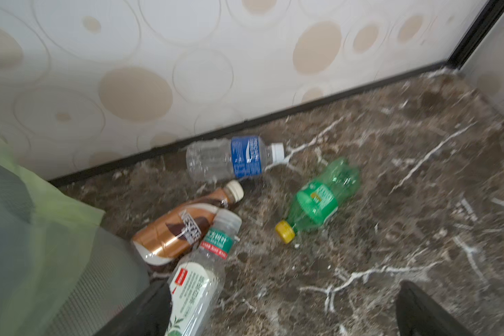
If the camera had to face away from the brown bottle located at (168, 237), which way would it rotate, left or right?
Answer: right
Which half of the photo should I crop off to keep the green bottle located at (334, 186), right or left?
Answer: left
Suppose the camera faces due south. Is the brown bottle located at (168, 237) on the east or west side of the green bottle located at (334, 186)?
Answer: east
